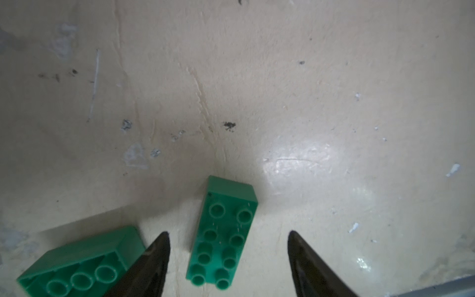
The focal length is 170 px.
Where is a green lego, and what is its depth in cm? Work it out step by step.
Pixel: (230, 203)
Opposite edges: (197, 229), (245, 240)
Apparent span = sqrt((245 - 197)^2 + (240 - 229)^2) = 49 px
Real span: about 3.0 cm
Depth = focal length * real span / apparent span = 170 * 3.0 / 49 = 10.4 cm
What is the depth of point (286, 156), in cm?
11.4
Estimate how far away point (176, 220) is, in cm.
12.0
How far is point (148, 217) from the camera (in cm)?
11.8
